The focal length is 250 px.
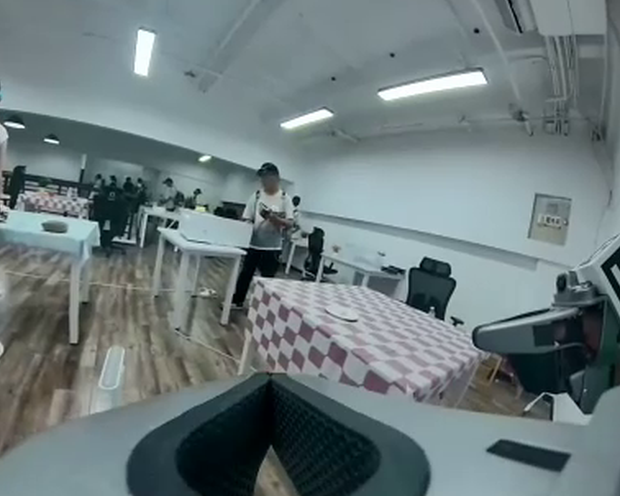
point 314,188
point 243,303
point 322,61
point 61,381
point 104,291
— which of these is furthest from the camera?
point 314,188

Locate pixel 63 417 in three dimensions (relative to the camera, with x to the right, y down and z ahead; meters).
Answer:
(-1.105, 0.802, 0.663)

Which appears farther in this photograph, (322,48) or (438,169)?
(438,169)

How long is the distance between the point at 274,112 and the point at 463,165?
3.619 m

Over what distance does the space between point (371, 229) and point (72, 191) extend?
4.878 metres

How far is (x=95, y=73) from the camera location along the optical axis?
8.888 feet

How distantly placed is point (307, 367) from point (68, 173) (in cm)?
640.7

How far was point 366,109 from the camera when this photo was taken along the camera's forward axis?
12.929ft

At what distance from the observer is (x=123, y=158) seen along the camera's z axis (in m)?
4.472

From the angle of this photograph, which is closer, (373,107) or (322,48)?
(322,48)

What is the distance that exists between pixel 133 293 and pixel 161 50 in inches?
149.15

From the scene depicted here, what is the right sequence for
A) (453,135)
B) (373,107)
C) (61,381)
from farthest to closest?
(373,107)
(453,135)
(61,381)

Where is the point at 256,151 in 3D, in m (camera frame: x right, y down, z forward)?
(-1.109, -2.098, 5.133)

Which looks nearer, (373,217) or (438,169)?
(438,169)

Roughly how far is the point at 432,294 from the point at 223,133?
458.0cm

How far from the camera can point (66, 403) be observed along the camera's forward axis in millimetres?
742

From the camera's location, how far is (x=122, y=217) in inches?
114.55

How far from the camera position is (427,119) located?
11.475 ft

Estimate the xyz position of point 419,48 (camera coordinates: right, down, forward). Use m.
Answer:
(1.310, -2.232, 2.361)

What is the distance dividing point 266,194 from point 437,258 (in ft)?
8.576

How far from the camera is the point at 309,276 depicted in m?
4.905

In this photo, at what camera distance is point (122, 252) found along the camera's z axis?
333.2cm

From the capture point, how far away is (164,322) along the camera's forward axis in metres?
1.872
